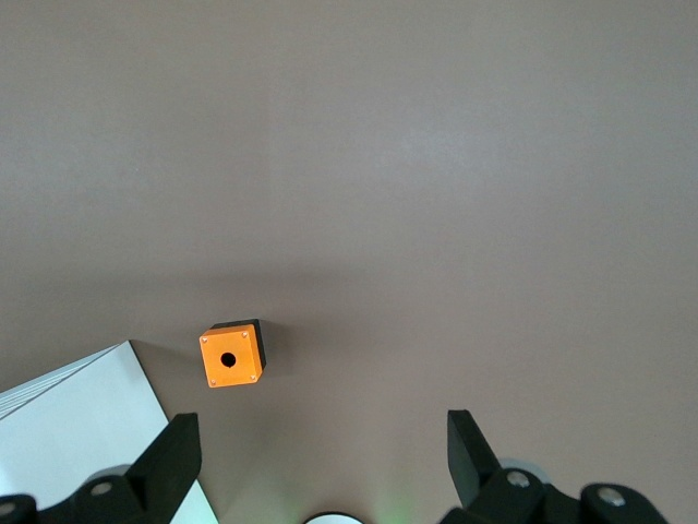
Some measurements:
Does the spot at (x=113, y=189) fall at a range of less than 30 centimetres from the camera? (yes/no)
no
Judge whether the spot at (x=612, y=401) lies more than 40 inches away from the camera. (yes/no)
no
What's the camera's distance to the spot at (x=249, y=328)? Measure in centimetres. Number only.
60.7
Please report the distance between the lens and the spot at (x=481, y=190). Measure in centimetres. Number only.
61.1
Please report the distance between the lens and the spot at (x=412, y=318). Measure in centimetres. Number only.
64.3
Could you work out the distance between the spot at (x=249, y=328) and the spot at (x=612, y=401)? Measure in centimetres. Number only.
57.2
